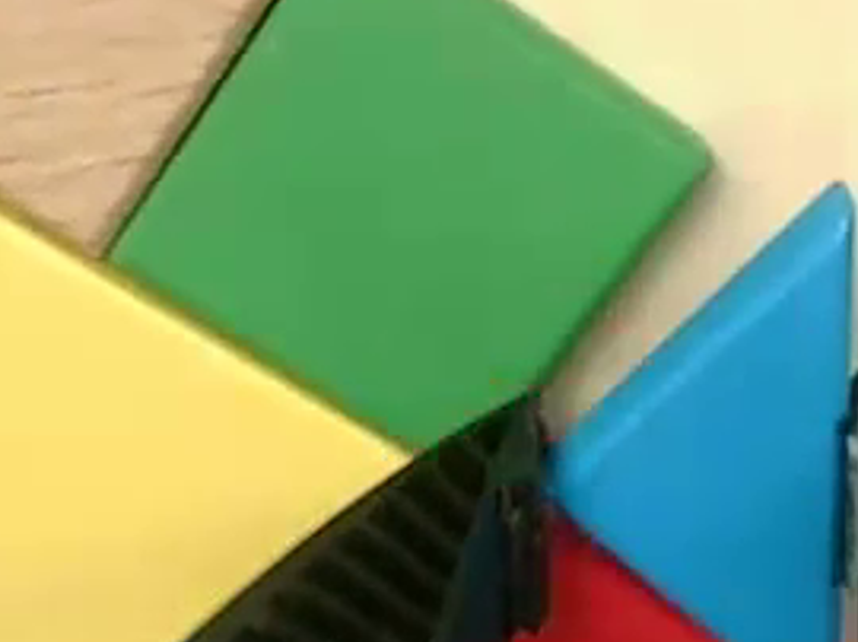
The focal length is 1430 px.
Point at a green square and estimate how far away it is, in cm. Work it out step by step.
Location: (405, 185)
Edge pixels: (226, 74), (590, 319)
Size in the image = √((590 − 226)² + (319 − 74)²) = 439 px
True size ≈ 3.5 cm
Depth = focal length × true size ÷ size in the image = 1430 × 3.5 ÷ 439 = 11.4 cm
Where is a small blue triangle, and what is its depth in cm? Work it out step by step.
Location: (738, 328)
Edge pixels: (559, 443), (845, 455)
Size in the image = √((845 − 559)² + (455 − 443)²) = 286 px
True size ≈ 2.4 cm
Depth = focal length × true size ÷ size in the image = 1430 × 2.4 ÷ 286 = 12.0 cm
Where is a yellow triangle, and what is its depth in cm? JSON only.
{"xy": [7, 456], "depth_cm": 12.0}
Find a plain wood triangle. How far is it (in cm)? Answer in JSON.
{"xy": [39, 58], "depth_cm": 11.2}
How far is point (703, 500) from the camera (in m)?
0.12
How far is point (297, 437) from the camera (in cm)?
12.0
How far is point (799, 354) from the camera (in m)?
0.11
